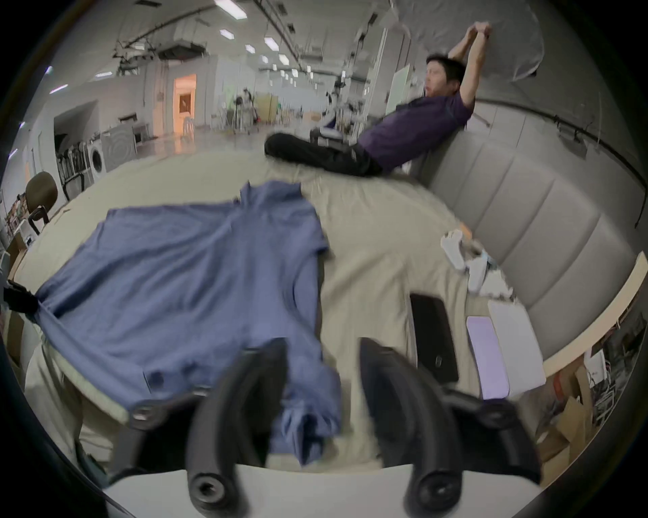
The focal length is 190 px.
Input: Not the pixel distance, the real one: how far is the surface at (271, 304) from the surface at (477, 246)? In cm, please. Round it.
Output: That's roughly 61 cm.
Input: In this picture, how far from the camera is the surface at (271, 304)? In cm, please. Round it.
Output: 25 cm or so.
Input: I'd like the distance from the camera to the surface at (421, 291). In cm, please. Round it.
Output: Roughly 32 cm from the viewpoint.
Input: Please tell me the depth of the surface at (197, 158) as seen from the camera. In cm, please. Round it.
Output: Close to 73 cm.
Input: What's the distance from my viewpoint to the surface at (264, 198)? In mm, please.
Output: 441 mm or so.
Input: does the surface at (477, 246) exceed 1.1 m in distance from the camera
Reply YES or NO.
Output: NO
